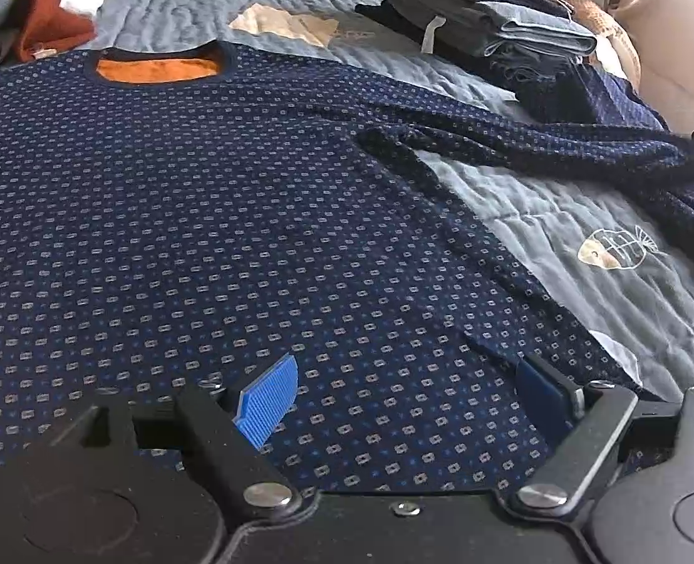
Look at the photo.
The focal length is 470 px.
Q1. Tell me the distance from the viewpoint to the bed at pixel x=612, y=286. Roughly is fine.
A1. 37 cm

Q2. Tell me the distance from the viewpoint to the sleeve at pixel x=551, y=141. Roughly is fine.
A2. 48 cm

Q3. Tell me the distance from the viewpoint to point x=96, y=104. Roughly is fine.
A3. 39 cm

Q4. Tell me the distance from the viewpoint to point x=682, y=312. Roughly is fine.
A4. 35 cm

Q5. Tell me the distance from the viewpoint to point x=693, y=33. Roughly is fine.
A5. 108 cm

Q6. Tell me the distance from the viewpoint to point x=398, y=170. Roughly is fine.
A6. 40 cm

